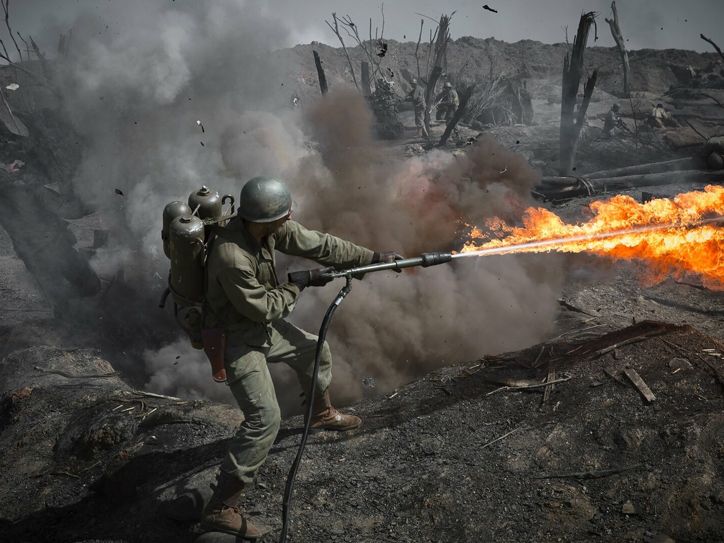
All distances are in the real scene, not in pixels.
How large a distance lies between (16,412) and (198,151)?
7.42 meters

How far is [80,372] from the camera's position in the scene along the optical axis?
24.3 ft

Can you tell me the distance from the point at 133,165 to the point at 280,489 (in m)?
10.9

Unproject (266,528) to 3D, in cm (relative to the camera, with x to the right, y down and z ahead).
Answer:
(-70, 190, 396)

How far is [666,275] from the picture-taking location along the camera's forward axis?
9434 mm

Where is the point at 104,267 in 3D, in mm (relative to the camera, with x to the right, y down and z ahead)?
(-6004, -101, 12612)

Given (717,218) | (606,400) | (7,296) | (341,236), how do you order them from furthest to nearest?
(7,296)
(341,236)
(717,218)
(606,400)

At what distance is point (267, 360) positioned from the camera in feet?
14.4

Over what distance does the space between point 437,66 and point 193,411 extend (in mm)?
24875

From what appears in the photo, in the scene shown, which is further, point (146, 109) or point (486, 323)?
point (146, 109)

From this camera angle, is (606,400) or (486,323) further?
(486,323)

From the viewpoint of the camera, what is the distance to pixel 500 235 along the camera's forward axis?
10.2 m

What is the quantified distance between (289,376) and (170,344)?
8.50 ft

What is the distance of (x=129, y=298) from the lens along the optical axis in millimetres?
10026

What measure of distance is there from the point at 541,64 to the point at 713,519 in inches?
2155

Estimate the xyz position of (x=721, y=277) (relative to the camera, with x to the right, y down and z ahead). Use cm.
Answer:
(600, 10, 874)

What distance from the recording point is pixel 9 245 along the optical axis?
1571 cm

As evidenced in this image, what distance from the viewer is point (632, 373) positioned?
4968mm

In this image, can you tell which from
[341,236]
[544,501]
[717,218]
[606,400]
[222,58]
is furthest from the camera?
[222,58]

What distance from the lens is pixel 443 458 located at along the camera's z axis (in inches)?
181

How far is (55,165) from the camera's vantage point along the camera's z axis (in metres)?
16.2

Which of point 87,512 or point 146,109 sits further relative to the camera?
point 146,109

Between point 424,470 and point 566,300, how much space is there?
214 inches
